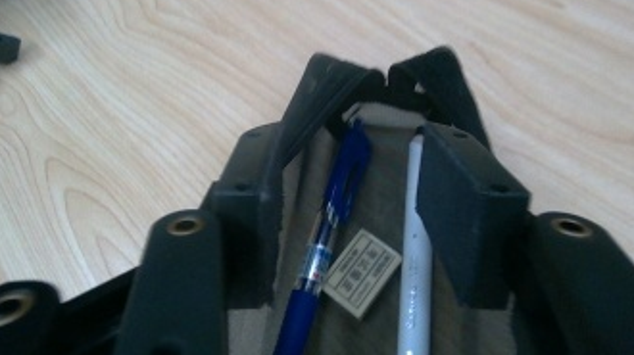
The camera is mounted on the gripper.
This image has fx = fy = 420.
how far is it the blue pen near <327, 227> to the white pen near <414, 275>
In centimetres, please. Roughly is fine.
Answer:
The blue pen near <327, 227> and the white pen near <414, 275> sit about 4cm from each other.
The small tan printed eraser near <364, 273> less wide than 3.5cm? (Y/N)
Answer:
Y
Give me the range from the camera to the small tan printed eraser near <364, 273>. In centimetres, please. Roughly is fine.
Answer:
The distance between the lens and the small tan printed eraser near <364, 273> is 18cm.
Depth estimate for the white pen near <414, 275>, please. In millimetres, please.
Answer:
The range from the camera to the white pen near <414, 275> is 178mm.
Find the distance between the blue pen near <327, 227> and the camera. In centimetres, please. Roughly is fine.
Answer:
Looking through the camera, the blue pen near <327, 227> is about 19cm away.
